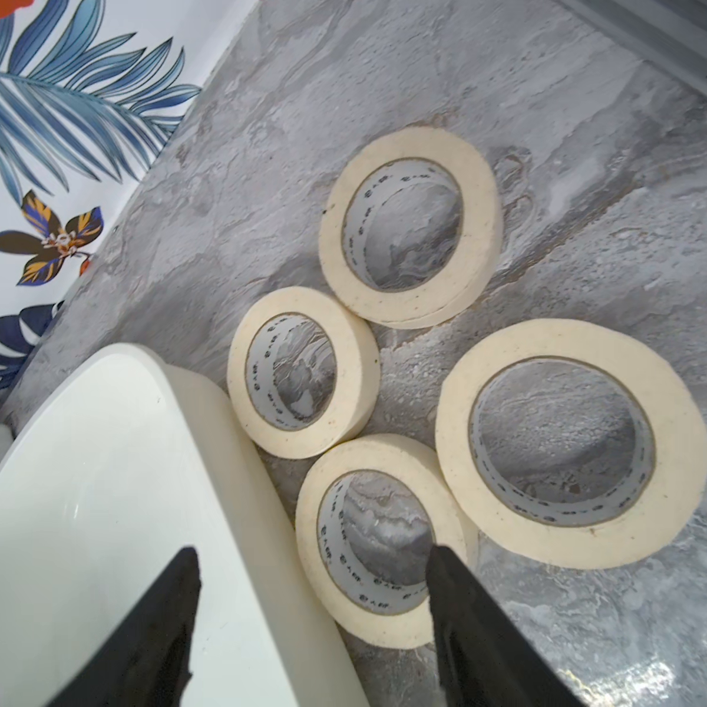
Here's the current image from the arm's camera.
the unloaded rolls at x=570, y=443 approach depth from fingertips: 119 millimeters
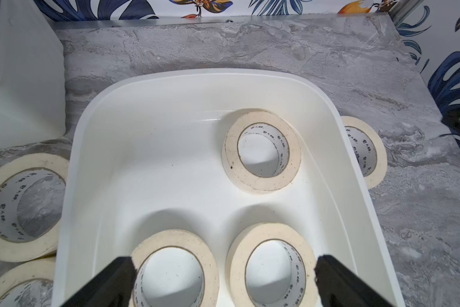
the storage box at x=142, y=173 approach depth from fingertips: 190 millimeters
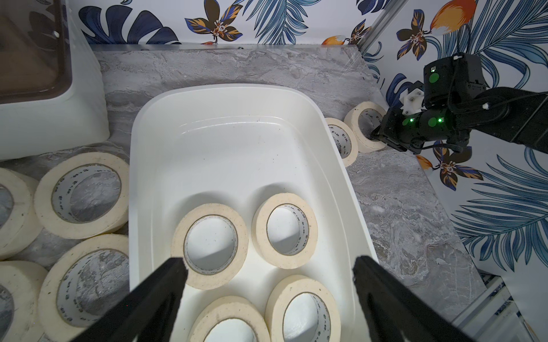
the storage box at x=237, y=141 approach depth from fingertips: 312 millimeters
